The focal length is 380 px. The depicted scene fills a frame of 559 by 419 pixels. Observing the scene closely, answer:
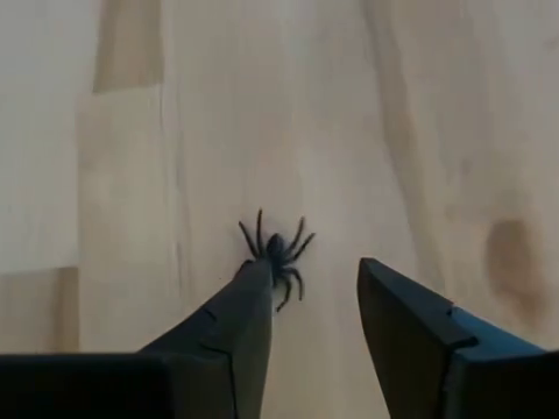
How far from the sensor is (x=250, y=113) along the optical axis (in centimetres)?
15.3

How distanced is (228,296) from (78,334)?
95 mm

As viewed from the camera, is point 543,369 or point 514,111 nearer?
point 543,369

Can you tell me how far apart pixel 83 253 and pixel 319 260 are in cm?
9.2

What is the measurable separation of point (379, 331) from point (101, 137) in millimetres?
133

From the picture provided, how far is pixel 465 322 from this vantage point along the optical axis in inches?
2.66

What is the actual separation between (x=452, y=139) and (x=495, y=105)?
0.021 meters

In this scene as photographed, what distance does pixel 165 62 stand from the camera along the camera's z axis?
16.2 cm

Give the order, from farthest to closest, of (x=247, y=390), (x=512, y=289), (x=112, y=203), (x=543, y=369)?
(x=112, y=203)
(x=512, y=289)
(x=247, y=390)
(x=543, y=369)

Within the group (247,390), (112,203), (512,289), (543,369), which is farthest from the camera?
(112,203)

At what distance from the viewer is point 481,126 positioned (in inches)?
5.54

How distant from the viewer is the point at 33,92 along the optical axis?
16.7 cm

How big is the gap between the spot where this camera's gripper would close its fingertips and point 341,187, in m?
0.044

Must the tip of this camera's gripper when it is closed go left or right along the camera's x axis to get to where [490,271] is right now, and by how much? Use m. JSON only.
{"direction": "right", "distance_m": 0.062}

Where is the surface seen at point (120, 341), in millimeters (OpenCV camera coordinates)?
(-59, 49, 140)

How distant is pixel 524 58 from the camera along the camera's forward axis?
0.473ft

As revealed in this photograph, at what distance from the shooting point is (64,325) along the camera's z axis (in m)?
0.144

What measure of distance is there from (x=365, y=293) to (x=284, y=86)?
0.093 m

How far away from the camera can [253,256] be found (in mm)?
141

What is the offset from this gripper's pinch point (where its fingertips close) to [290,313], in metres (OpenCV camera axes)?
(-0.008, 0.019, 0.026)

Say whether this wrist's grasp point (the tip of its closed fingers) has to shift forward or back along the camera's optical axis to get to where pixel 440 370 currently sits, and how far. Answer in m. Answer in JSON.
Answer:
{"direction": "back", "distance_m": 0.048}

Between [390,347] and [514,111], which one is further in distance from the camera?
[514,111]

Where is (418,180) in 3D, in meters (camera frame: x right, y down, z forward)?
(0.051, -0.011, 0.140)

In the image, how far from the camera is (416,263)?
134 mm

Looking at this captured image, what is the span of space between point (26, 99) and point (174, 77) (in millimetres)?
68

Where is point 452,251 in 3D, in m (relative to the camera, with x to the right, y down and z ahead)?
(0.061, 0.015, 0.133)
